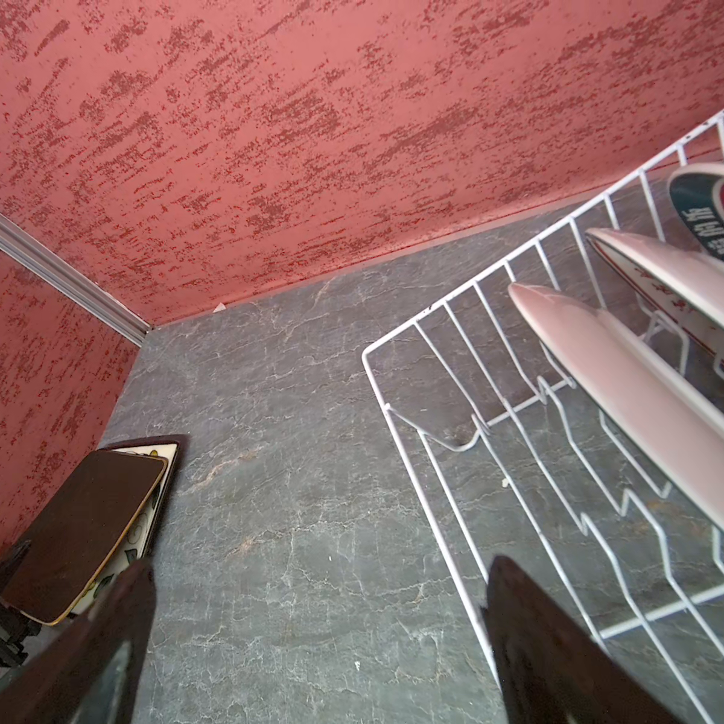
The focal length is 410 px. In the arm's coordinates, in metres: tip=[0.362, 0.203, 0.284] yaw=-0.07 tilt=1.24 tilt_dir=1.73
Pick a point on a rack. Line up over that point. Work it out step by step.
Rack: at (492, 393)
Where the gripper would land: (536, 670)
Offset right in the picture: about 0.029 m, ignoring height (the point only appears left of the landing spot because of the viewpoint)
Offset up in the picture: about 0.193 m
Picture right, in the arm's axes = (cos(yaw), sin(yaw)) = (cos(-0.07), sin(-0.07)) = (0.998, -0.070)
Picture up, in the arm's axes = (-sin(yaw), cos(yaw)) = (0.070, 0.998)
Move = offset right * picture right + offset up * picture up = 0.029 * (0.998, -0.070) + 0.193 * (0.070, 0.998) = (0.042, 0.191) m
New position = tip + move = (0.362, 0.203) + (0.042, 0.191) = (0.404, 0.394) m
Distance to move = sqrt(0.042^2 + 0.191^2) = 0.196 m
Lined up already (within 0.02 m)? 0.196 >= 0.02, so no
